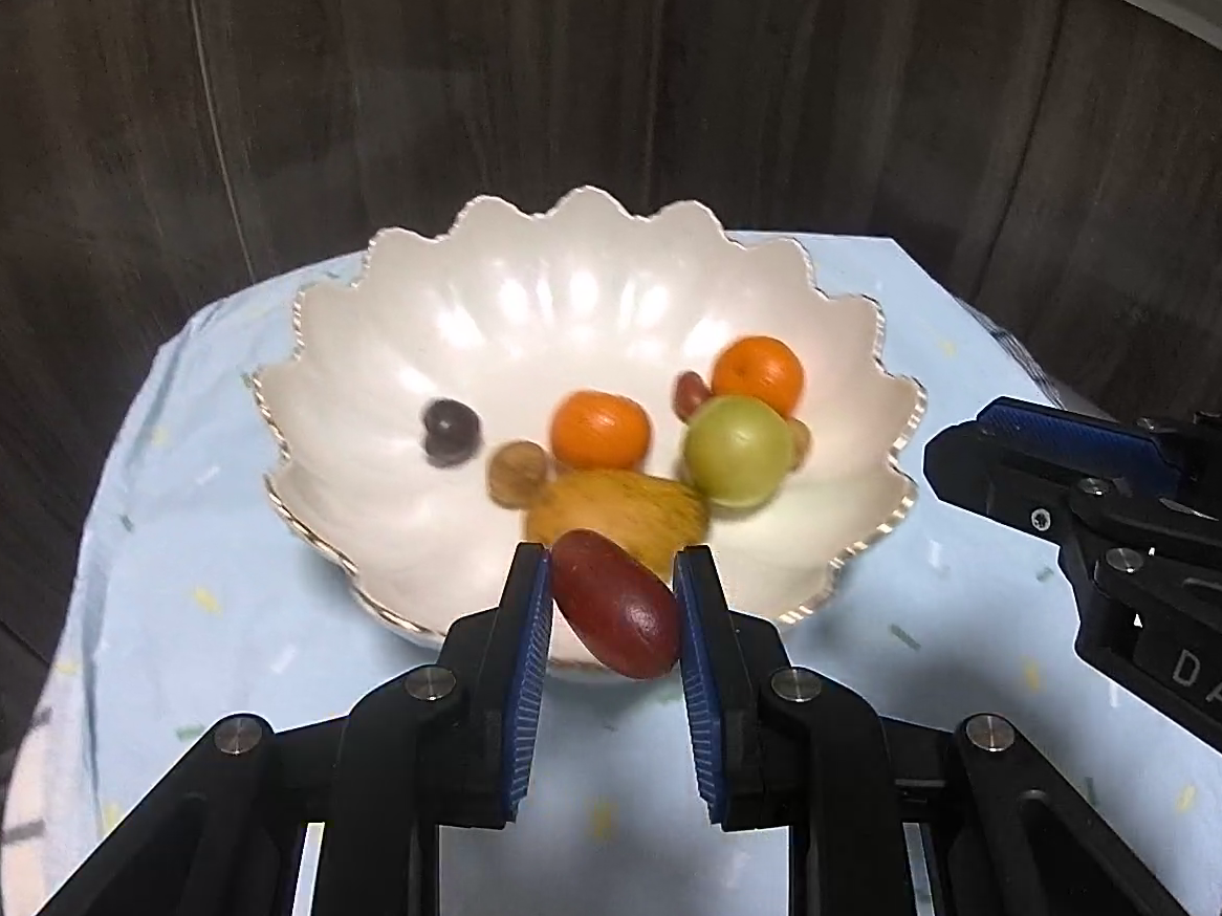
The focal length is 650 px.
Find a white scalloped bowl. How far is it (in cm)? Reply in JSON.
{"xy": [515, 304], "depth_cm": 36.0}
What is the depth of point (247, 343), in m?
0.354
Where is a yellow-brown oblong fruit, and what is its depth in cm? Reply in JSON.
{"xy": [619, 513], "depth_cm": 23.7}
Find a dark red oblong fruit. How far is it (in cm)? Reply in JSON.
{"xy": [619, 607], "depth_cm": 10.8}
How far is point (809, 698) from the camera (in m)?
0.074
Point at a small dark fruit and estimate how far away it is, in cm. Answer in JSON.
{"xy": [451, 429], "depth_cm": 28.3}
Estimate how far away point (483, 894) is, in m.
0.164
